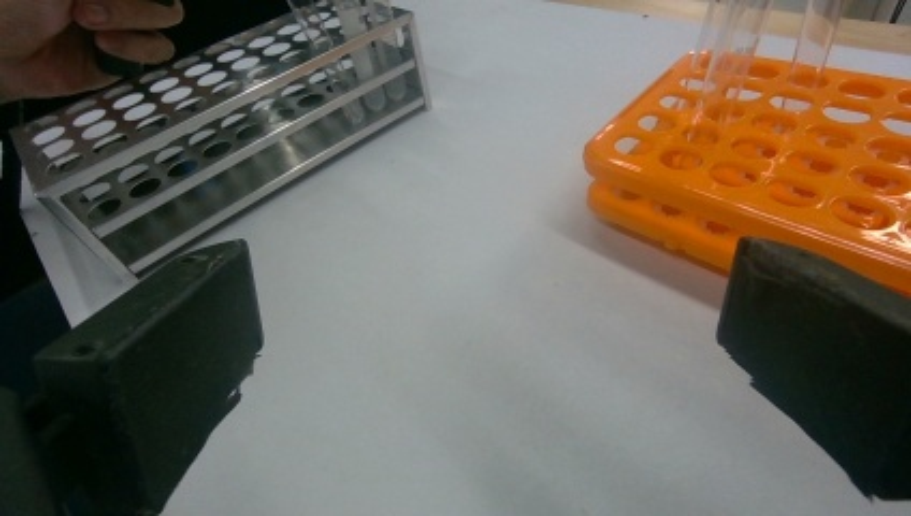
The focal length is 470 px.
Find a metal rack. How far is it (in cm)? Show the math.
Location: (239, 136)
Edges: (53, 212), (417, 53)
Size in the image = √((417 - 53)² + (212 - 53)²) = 397 px
Physical size ≈ 24.0 cm
Depth = focal length · physical size / size in the image = 470 · 24.0 / 397 = 28.4 cm
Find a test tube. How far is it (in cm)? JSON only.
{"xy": [808, 59], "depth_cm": 22.9}
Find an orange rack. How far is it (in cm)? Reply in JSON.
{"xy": [791, 177], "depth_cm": 18.8}
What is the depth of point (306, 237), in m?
0.285
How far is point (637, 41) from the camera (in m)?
0.396
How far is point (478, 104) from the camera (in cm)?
36.3
